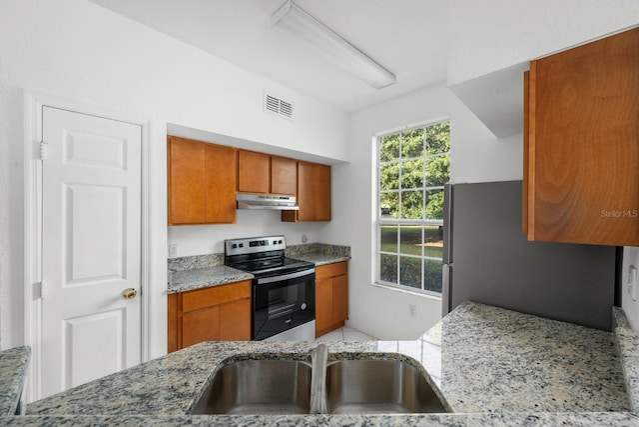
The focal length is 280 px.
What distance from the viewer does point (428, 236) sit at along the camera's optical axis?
2.79 meters

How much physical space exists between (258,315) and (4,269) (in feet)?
5.31

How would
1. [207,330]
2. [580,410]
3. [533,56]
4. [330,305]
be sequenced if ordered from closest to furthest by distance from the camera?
[580,410] < [533,56] < [207,330] < [330,305]

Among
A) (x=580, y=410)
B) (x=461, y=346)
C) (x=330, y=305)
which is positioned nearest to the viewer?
(x=580, y=410)

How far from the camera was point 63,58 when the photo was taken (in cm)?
157

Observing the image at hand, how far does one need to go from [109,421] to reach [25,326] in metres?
1.59

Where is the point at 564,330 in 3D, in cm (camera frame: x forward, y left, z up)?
(128, -114, -54)

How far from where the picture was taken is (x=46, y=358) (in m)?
1.54

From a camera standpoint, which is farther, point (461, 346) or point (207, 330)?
point (207, 330)

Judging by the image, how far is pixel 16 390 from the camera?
608 millimetres

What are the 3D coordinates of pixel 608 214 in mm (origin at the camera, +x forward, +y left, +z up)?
(832, -873, -3)

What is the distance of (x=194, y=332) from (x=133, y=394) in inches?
58.5

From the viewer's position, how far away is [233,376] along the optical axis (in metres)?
0.96

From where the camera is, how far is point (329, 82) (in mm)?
2633

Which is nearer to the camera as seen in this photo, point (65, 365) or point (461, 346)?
point (461, 346)

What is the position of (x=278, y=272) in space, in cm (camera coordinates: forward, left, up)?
(260, 39, -56)

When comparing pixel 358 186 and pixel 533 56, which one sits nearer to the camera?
pixel 533 56

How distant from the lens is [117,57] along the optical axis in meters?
1.75

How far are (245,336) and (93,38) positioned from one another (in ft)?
7.75

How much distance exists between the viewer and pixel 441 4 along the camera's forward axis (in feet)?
5.32

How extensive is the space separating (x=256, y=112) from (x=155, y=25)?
0.90 metres

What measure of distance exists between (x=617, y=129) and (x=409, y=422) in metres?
1.00

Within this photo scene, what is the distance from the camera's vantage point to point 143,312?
1875 mm
